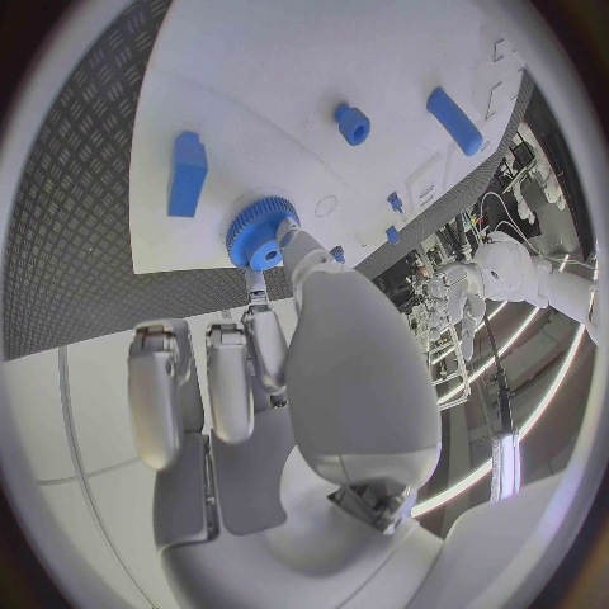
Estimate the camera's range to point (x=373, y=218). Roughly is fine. 0.21 meters.
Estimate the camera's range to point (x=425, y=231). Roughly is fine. 0.43 meters.
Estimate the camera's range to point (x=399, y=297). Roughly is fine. 1.63 meters.
